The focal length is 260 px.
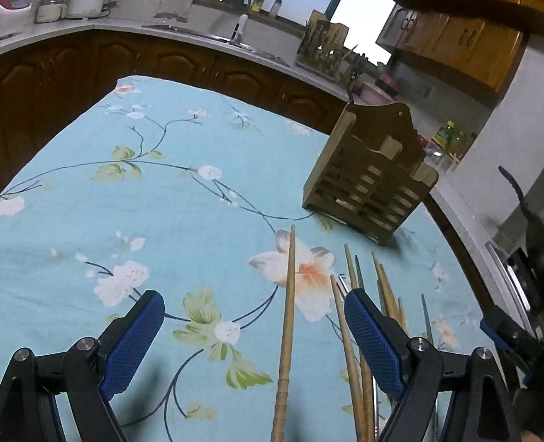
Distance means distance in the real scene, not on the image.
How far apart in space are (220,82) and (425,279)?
1.167 m

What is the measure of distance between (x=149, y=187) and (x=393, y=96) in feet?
5.848

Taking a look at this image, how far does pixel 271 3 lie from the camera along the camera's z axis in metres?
1.196

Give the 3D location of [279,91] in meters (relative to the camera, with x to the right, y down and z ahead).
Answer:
(0.048, -0.637, 1.150)

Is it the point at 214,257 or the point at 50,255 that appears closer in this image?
the point at 50,255

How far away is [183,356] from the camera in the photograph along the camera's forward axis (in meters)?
0.148

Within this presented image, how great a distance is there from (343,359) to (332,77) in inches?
65.91

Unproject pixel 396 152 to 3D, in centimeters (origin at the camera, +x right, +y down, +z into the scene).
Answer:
(15.1, -8.3, 27.6)

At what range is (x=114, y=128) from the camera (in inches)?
11.40

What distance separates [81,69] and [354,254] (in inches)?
56.69

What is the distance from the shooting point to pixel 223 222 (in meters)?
0.256

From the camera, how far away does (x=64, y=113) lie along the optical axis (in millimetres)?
844

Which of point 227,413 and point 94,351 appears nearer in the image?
point 94,351

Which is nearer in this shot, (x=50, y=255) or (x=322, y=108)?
(x=50, y=255)

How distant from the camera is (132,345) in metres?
0.074

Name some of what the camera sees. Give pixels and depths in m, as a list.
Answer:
- lone wooden chopstick (285, 344): 0.187 m

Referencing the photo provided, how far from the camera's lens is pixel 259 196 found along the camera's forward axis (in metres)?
0.312

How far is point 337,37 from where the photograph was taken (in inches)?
50.54
